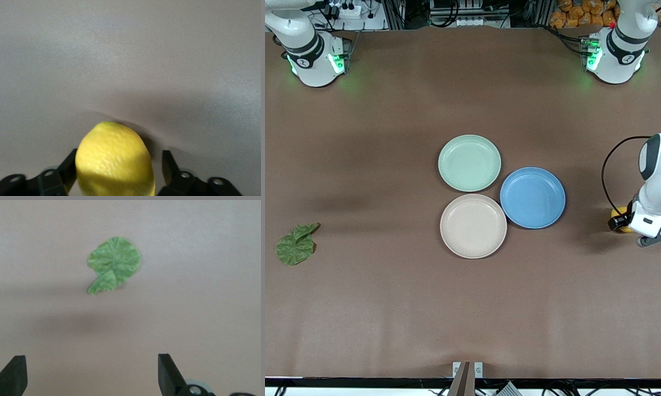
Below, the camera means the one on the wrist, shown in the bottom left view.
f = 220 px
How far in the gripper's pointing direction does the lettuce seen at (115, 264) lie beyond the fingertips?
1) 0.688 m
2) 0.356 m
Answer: 2
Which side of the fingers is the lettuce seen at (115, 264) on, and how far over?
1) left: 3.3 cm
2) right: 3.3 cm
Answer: 2
